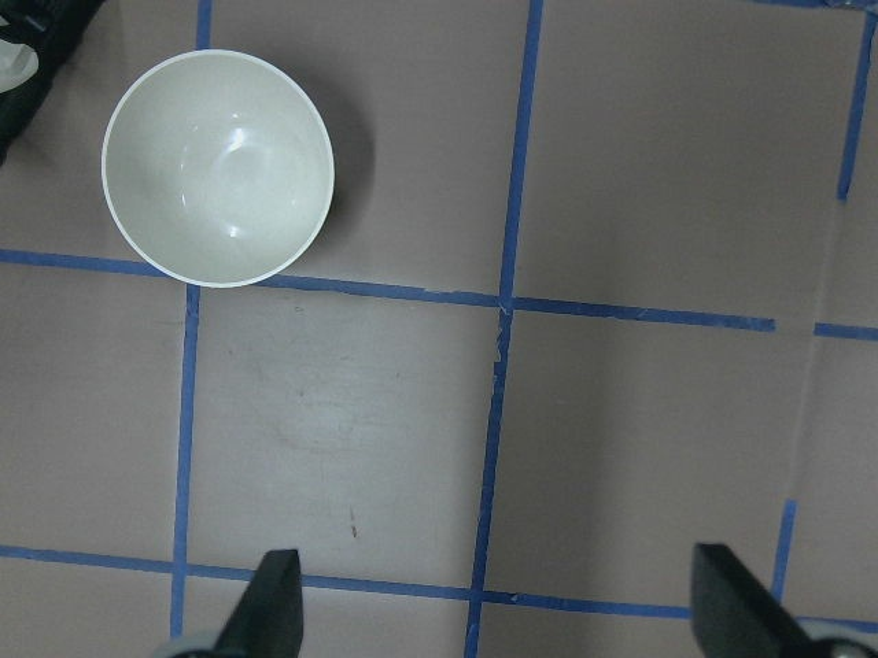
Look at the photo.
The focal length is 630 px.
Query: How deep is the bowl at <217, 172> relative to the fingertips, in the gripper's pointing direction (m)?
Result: 0.341 meters.
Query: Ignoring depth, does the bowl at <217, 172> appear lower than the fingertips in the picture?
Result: No.
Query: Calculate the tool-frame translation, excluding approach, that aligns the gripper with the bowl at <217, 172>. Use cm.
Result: Left by 18.5 centimeters / up by 14.4 centimeters.
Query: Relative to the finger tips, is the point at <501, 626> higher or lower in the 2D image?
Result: Lower.
